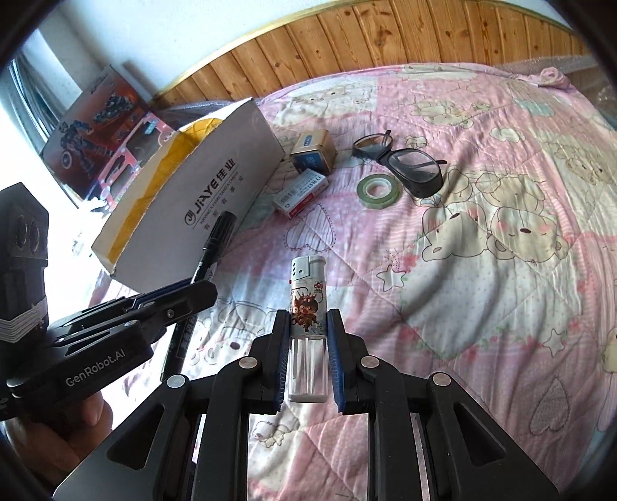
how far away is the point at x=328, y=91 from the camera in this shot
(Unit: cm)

49 cm.

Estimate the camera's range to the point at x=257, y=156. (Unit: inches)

13 in.

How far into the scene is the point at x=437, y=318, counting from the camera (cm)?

17 cm.

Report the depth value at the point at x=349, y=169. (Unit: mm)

299 mm.

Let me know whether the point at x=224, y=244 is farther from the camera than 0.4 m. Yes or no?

No.

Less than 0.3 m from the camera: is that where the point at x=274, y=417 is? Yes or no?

Yes.

